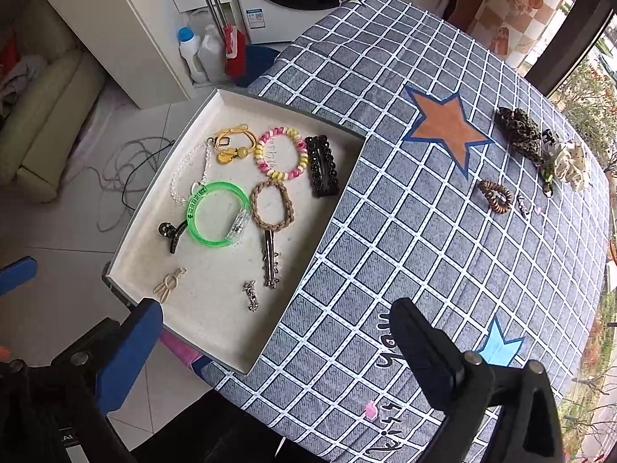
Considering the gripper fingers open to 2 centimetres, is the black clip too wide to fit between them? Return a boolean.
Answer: True
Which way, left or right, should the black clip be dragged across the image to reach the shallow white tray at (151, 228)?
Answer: Left
